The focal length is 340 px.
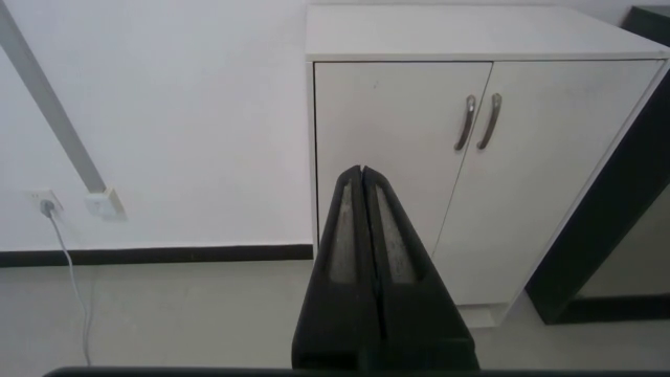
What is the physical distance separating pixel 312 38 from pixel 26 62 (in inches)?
22.09

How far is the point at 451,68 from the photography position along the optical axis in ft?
1.349

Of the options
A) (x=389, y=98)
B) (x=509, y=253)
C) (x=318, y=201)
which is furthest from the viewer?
(x=509, y=253)

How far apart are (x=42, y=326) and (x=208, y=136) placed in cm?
67.2

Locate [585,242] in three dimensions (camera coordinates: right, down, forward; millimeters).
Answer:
(540, 104, 721)

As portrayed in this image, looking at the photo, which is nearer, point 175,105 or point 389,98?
point 389,98

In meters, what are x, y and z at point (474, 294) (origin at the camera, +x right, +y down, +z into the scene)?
(0.318, 0.226, 0.760)

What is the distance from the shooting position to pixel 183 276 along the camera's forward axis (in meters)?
0.959

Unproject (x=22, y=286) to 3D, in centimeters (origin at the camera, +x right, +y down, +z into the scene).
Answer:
(-85.4, 25.6, 94.0)

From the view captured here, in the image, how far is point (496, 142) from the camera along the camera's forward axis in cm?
49.0

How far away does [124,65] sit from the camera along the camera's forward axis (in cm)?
63.2

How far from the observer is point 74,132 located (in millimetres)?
714

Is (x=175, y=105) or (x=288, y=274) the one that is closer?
(x=175, y=105)

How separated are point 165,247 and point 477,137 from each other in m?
0.854

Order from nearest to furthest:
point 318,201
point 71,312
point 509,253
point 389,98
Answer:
1. point 389,98
2. point 318,201
3. point 509,253
4. point 71,312

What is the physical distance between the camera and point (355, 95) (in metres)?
0.418

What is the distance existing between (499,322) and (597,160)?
1.611 feet

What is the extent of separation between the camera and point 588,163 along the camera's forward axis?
526 millimetres

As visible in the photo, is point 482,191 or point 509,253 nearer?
point 482,191

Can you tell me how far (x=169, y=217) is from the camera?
0.886 m

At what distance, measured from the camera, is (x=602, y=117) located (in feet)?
1.551

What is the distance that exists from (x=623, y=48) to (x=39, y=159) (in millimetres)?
1077

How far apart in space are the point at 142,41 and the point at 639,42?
2.496 ft
